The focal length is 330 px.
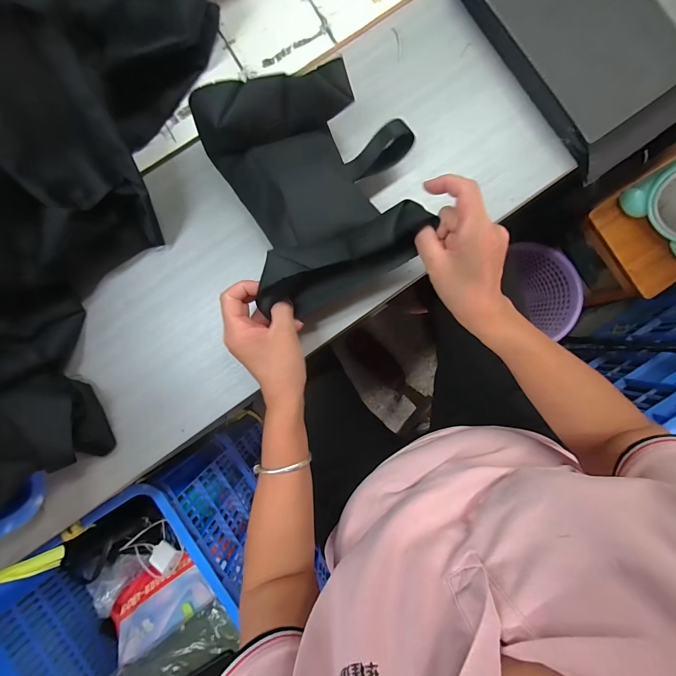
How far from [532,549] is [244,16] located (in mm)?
610

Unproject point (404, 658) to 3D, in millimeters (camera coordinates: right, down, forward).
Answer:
(39, 186, 190)

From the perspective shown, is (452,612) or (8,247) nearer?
(452,612)

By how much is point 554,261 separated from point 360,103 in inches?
27.96

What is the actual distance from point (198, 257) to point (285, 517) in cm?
31.8

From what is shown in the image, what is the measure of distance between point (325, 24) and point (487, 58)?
0.200m

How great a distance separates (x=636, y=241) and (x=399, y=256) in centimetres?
65.9

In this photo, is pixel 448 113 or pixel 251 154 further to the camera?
pixel 448 113

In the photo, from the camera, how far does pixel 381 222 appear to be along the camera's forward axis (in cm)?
31.4

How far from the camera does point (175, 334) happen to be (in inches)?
15.96

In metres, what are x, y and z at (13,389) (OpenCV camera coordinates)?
(-0.341, 0.054, 0.345)

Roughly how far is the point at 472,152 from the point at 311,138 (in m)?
0.206

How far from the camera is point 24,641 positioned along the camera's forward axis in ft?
1.935

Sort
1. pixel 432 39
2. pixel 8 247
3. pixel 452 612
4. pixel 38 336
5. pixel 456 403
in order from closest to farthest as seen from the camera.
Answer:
pixel 452 612
pixel 8 247
pixel 38 336
pixel 432 39
pixel 456 403

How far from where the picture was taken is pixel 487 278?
0.295 m

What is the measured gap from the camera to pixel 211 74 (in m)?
0.394

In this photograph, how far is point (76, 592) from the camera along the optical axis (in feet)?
2.274

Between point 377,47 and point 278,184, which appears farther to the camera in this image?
point 377,47

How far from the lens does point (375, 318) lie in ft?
3.595

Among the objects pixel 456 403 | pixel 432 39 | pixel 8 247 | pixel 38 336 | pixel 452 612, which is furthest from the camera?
pixel 456 403

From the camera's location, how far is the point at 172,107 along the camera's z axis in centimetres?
39.7

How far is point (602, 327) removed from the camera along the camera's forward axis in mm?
997

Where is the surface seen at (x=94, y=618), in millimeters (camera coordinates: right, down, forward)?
(-519, 599, 699)
